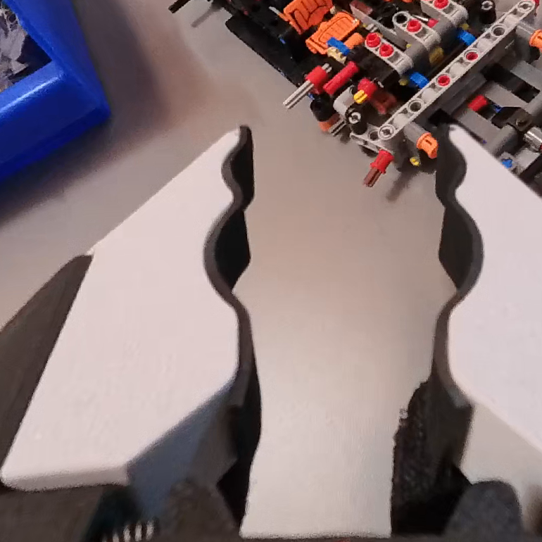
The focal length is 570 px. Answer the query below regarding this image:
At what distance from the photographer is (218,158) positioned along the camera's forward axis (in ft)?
0.387

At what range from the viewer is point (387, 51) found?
0.711 ft

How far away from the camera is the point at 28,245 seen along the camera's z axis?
1.001 ft

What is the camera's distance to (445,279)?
0.218 metres

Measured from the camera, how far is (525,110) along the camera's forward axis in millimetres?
203

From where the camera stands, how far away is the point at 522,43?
214mm

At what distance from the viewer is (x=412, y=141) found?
0.215 metres
